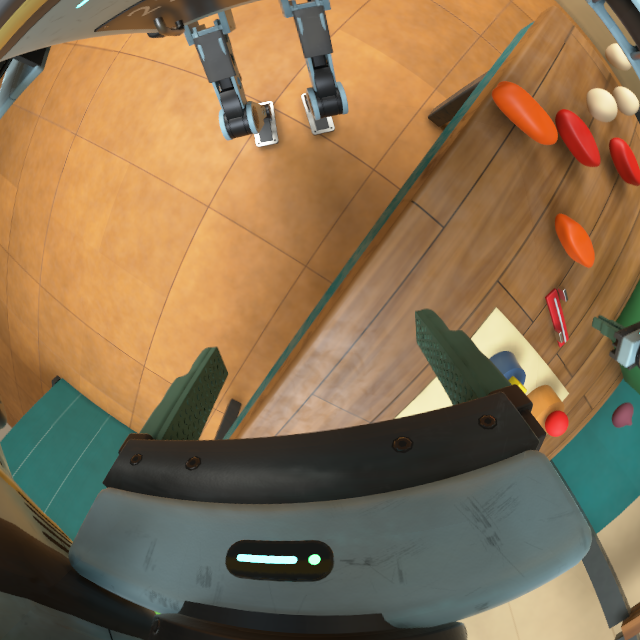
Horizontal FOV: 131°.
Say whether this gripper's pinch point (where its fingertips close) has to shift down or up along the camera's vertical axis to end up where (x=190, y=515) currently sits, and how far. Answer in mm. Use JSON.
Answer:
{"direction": "down", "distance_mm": 27}

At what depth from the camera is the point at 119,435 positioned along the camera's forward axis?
1.53 m

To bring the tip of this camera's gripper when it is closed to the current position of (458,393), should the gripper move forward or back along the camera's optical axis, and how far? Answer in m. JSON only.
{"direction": "back", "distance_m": 0.059}

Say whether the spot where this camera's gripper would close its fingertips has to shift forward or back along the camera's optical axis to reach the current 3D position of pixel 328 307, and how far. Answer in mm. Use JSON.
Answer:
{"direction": "forward", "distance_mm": 270}

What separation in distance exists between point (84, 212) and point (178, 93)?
2.564ft

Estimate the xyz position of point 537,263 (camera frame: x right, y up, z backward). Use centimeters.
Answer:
(36.4, 9.5, -36.2)

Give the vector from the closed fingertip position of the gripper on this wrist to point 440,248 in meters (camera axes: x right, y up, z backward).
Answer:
(0.172, 0.114, -0.208)

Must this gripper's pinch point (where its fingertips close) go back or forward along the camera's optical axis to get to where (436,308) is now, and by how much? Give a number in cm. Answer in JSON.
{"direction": "forward", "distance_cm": 24.5}

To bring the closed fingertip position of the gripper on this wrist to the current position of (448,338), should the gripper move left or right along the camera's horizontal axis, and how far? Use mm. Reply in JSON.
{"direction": "right", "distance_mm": 57}

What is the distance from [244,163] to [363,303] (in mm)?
940

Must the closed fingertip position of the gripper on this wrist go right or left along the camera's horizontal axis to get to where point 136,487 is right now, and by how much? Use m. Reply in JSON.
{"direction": "left", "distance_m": 0.044}

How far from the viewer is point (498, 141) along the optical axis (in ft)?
0.95

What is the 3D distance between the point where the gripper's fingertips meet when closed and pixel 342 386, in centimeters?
32.0

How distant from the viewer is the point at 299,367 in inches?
17.28

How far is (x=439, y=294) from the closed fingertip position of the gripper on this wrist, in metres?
0.30

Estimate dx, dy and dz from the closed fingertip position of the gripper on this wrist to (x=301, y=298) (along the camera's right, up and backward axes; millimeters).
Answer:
(-80, 109, -1086)

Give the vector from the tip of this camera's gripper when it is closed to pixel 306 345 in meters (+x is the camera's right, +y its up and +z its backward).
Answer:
(-0.018, -0.025, -0.275)

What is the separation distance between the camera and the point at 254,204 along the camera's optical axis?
106.9 centimetres

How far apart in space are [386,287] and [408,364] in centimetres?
13.9

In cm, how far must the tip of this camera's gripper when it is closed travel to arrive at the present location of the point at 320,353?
27.9
